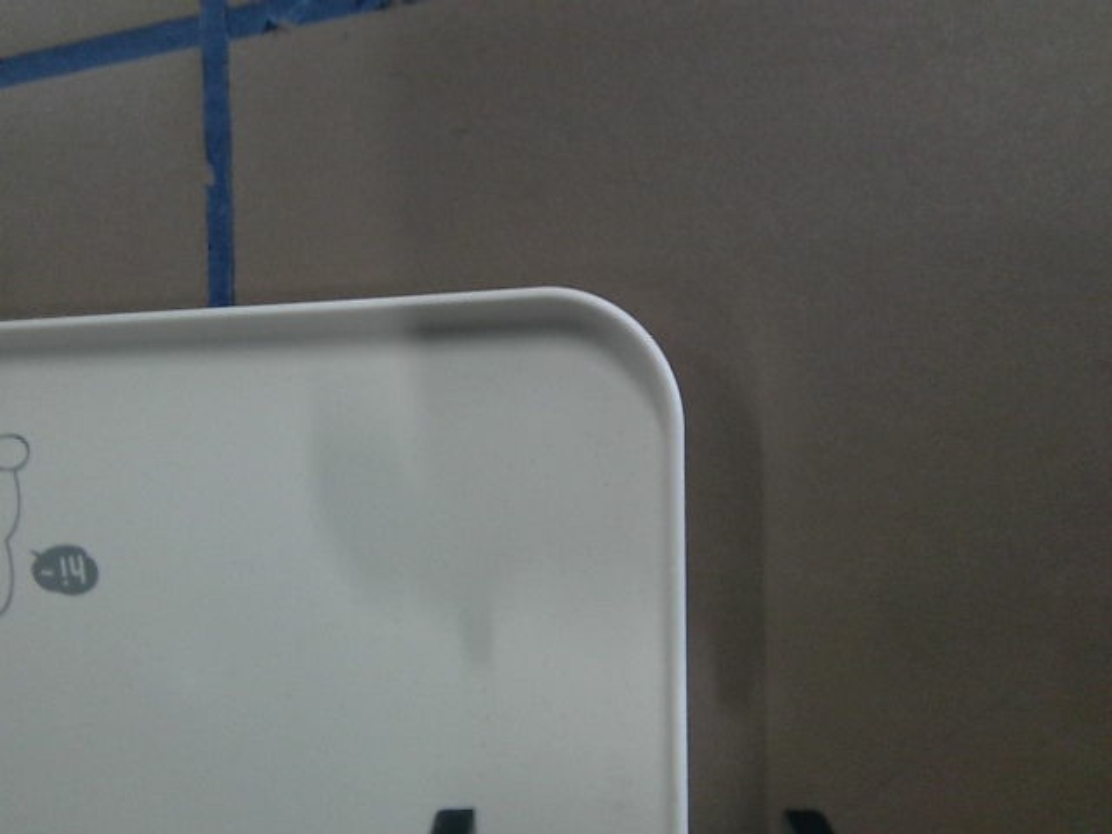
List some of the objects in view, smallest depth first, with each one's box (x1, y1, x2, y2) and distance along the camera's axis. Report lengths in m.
white plastic tray: [0, 288, 686, 834]; 0.228 m
blue tape: [200, 0, 235, 306]; 0.245 m
blue tape: [0, 17, 200, 89]; 0.249 m

